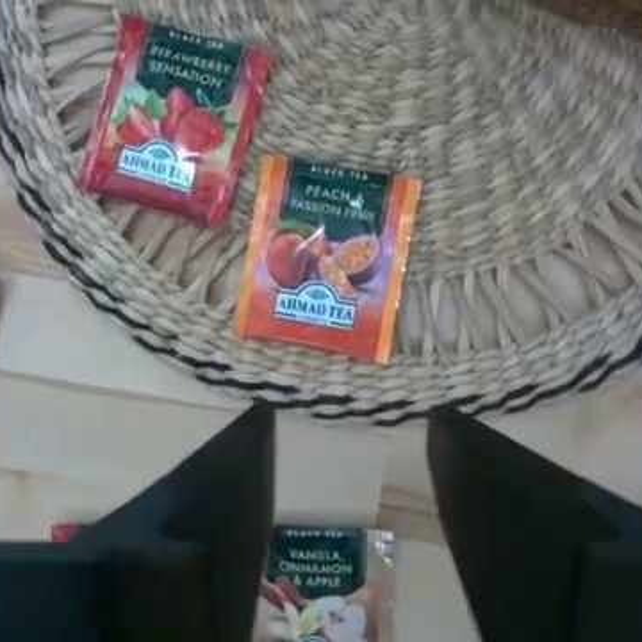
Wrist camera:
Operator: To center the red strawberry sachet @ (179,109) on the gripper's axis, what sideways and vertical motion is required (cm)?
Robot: Left 6.0cm, up 5.5cm
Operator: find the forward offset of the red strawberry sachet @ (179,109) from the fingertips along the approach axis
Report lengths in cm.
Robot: 15.6cm
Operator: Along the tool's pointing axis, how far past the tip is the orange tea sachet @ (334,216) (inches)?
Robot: 5.5in
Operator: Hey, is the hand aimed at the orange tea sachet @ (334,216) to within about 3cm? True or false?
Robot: True
